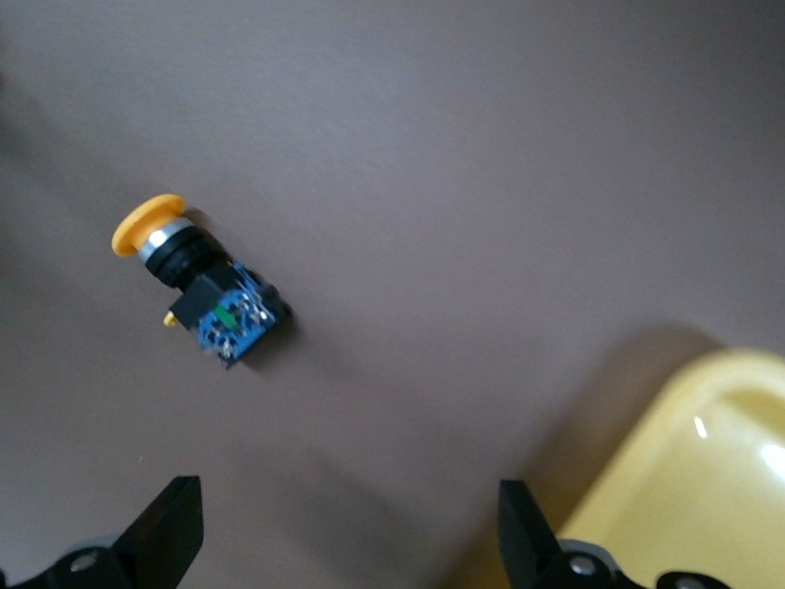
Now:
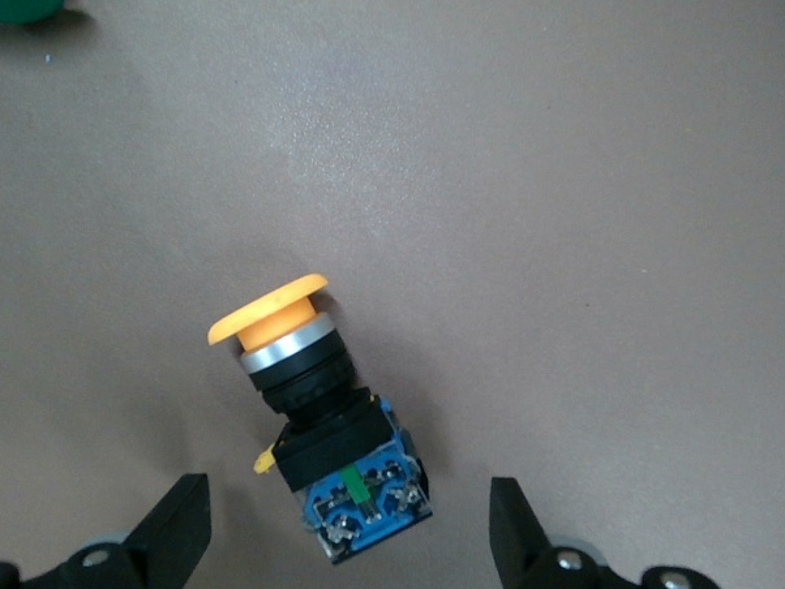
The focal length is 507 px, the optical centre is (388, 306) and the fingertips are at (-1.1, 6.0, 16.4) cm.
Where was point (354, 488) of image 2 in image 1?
[224, 319]
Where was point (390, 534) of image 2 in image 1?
[255, 343]
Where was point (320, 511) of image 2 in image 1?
[210, 339]
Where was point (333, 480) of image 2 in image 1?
[210, 316]
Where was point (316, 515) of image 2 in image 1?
[208, 342]
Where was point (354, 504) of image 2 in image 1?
[228, 329]
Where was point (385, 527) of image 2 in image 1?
[250, 339]
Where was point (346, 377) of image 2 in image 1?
[203, 252]
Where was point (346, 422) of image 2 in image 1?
[206, 278]
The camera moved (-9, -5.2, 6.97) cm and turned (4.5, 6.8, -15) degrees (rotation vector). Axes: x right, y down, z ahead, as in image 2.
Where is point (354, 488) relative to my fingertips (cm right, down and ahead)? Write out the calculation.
In image 1: (224, 319)
Lens distortion: small
Without the rotation = (224, 319) rotated by (-4.5, -6.8, 15) degrees = (152, 307)
Shift in x = 152 - 354 = -202 px
Pixels from centre = 152 - 388 = -236 px
Depth = (focal length * move right - pixels from centre * move ahead) / shift = (507 * (-9) - (-236) * 6.97) / (-202) = (-4563 - (-1644.92)) / (-202) = -2918.08 / (-202) = 14.4 cm
Right of the camera = (x - centre x) * depth / focal length = (354 - 388) * 14.4 / 507 = -1.0 cm
Down from the camera = (y - centre y) * depth / focal length = (488 - 306) * 14.4 / 507 = 5.2 cm
From the fingertips = (right, down, depth) - fingertips = (-1.0, 5.2, 14.4) - (-1.1, 6.0, 16.4) = (0.1, -0.8, -2.0) cm
Between the fingers? yes
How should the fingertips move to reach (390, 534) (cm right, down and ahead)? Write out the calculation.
In image 1: (255, 343)
Lens distortion: small
Without the rotation = (255, 343) rotated by (-4.5, -6.8, 15) degrees = (177, 340)
Shift in x = 177 - 390 = -213 px
Pixels from centre = 177 - 388 = -211 px
Depth = (focal length * move right - pixels from centre * move ahead) / shift = (507 * (-9) - (-211) * 6.97) / (-213) = (-4563 - (-1470.67)) / (-213) = -3092.33 / (-213) = 14.5 cm
Right of the camera = (x - centre x) * depth / focal length = (390 - 388) * 14.5 / 507 = 0.1 cm
Down from the camera = (y - centre y) * depth / focal length = (534 - 306) * 14.5 / 507 = 6.5 cm
From the fingertips = (right, down, depth) - fingertips = (0.1, 6.5, 14.5) - (-1.1, 6.0, 16.4) = (1.2, 0.5, -1.9) cm
Between the fingers? yes
